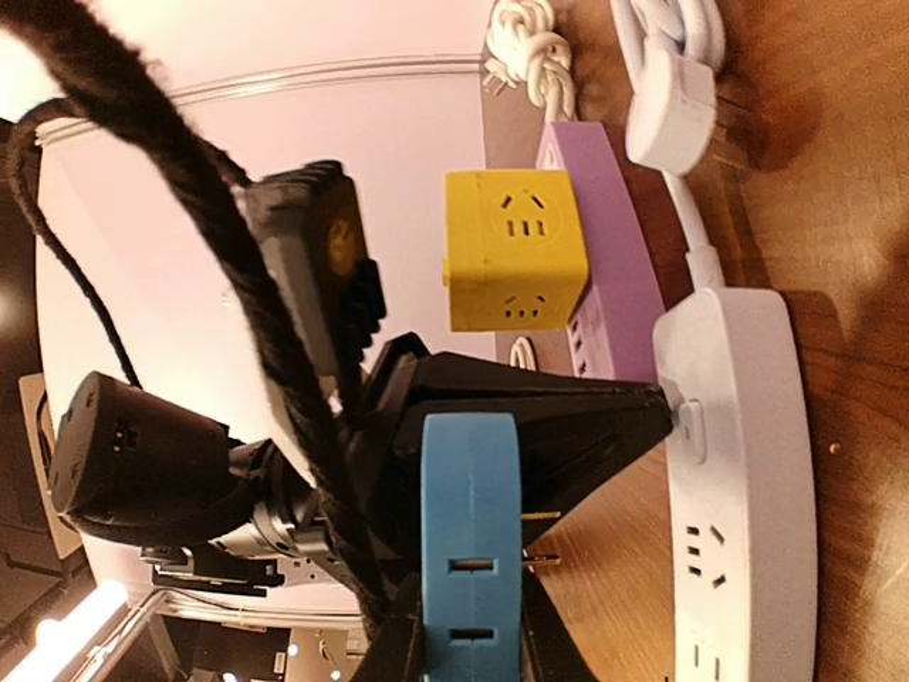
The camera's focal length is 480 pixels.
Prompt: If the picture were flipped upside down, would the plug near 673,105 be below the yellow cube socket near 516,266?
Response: yes

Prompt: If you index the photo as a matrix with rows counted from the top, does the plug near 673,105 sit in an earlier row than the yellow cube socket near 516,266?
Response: yes

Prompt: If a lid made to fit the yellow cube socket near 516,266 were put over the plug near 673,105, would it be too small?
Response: no

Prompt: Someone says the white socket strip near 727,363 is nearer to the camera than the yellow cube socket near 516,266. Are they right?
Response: yes

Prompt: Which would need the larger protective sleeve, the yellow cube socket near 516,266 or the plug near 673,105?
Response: the yellow cube socket

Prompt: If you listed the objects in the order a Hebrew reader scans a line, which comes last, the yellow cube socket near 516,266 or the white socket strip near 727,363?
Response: the yellow cube socket

